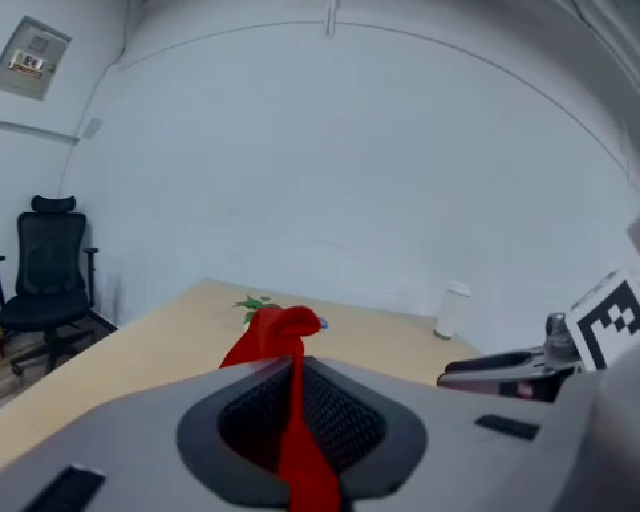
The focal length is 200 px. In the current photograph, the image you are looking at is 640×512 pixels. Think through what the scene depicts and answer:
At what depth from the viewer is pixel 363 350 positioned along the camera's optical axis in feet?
1.526

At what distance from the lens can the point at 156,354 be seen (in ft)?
0.846

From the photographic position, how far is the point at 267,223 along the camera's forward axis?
2.728ft

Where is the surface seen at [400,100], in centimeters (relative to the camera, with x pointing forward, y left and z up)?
(74.0, -36.8, 68.0)

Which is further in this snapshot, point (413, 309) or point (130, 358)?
point (413, 309)

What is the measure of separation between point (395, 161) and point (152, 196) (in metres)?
1.213

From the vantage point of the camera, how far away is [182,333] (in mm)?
342

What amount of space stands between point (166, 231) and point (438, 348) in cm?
126.9

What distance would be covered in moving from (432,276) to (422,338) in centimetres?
32.2

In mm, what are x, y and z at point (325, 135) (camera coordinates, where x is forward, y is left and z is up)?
(778, -35, 504)

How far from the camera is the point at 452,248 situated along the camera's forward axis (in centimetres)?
80.6

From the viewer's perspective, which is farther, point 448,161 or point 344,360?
point 448,161

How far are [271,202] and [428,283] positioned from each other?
2.479 feet

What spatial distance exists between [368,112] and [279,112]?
1.265ft

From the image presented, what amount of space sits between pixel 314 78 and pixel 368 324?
104.8 centimetres

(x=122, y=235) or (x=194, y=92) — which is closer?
(x=194, y=92)

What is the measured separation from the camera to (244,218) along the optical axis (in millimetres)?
834

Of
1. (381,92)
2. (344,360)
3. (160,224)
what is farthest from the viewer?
(160,224)

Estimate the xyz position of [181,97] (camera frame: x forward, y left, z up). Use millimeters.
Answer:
(776, 728, 889)

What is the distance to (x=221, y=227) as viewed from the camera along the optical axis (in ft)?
2.768

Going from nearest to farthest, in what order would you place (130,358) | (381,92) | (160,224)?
(130,358) < (381,92) < (160,224)

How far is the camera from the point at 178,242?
0.864 m

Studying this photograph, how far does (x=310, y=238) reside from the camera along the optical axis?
2.721 ft
